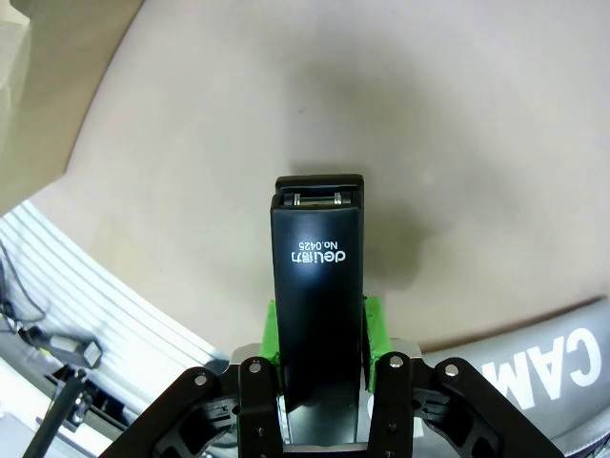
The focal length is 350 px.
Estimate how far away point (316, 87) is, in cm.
13.4
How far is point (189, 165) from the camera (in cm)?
15.8
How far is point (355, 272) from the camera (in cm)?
10.3
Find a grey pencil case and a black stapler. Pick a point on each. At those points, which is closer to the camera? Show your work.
Grey pencil case: pixel (563, 367), depth ≈ 15.3 cm
Black stapler: pixel (316, 285), depth ≈ 10.4 cm
Depths: 10.4 < 15.3
Closer to the camera: black stapler
